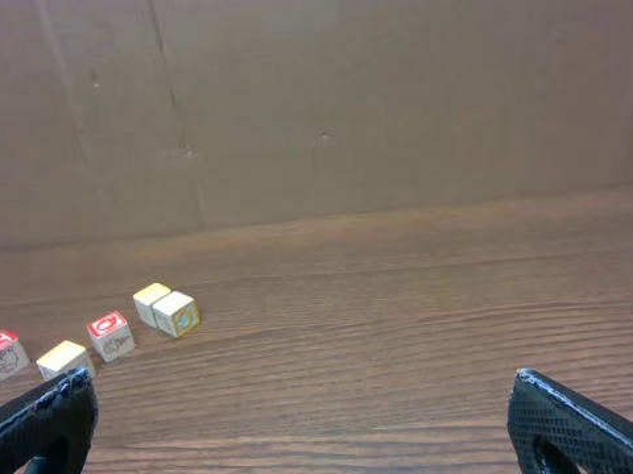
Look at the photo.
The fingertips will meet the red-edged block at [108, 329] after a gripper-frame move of 7.0 inches left, 6.7 inches down and 9.7 inches forward.
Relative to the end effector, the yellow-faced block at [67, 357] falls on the left.
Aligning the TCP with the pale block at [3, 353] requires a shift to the left.
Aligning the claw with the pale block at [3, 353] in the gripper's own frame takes 10.8 inches left and 7.5 inches down.
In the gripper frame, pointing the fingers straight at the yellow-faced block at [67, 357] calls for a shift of 7.9 inches left and 6.9 inches down.
